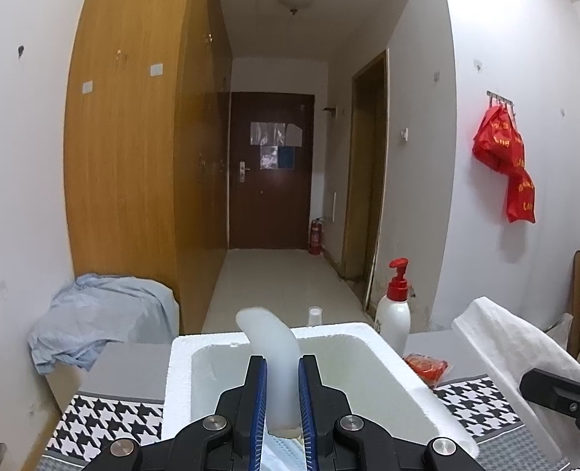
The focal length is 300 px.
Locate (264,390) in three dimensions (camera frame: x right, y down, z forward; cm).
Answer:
(-0.9, 5.5, 9.7)

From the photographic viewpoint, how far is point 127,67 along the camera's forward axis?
1.107 meters

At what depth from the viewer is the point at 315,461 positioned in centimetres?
6.0

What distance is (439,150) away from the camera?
139.0 cm

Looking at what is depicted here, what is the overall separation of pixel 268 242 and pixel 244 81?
7.093 ft

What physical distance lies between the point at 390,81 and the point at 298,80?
2.010 meters

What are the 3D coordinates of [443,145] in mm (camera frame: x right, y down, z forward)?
(768, -482, 1350)

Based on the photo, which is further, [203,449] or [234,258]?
[234,258]

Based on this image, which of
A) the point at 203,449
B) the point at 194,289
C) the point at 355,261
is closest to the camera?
the point at 203,449

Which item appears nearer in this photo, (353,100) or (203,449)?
(203,449)

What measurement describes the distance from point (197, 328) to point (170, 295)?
1.771ft

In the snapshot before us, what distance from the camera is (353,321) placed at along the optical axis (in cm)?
216.2

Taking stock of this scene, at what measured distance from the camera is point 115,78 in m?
1.110

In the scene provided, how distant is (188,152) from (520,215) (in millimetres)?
1802

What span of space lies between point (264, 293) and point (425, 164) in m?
1.700

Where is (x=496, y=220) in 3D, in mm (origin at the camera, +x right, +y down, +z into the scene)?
(1092, -125, 1345)

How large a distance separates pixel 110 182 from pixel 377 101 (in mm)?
2098

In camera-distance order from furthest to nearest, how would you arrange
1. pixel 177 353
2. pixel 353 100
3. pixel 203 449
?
pixel 353 100 → pixel 177 353 → pixel 203 449

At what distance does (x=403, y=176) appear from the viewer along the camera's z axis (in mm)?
1798

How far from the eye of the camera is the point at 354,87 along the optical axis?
2.594 m

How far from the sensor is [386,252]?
6.655ft

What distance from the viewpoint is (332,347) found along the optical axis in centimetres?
25.2

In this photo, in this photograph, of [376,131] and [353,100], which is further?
[353,100]
